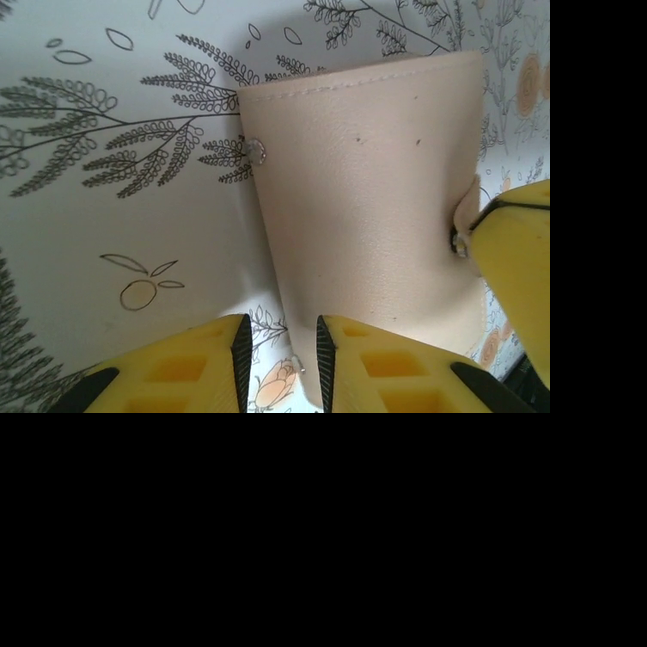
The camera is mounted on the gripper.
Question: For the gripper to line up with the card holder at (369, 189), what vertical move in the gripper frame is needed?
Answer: Up by 1.6 in

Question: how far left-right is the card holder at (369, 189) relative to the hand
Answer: Right by 0.8 in

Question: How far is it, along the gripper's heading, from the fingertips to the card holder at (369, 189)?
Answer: About 0.2 in

